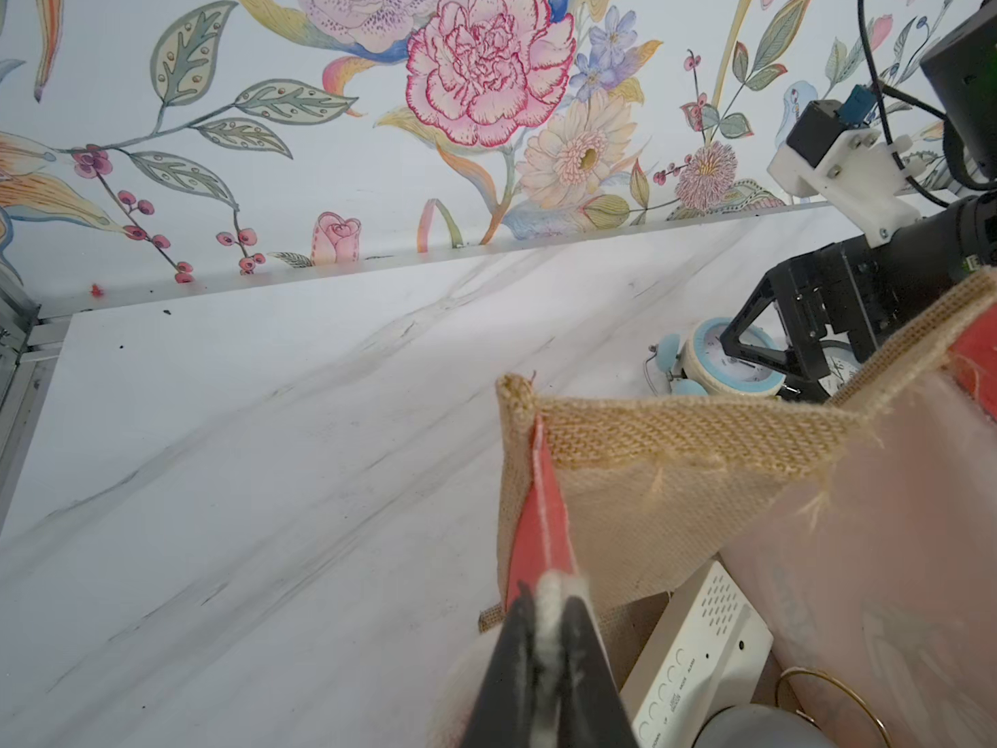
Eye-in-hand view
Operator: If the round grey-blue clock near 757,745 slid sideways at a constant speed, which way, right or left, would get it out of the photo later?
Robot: Left
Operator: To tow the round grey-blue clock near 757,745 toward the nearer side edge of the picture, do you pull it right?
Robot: Yes
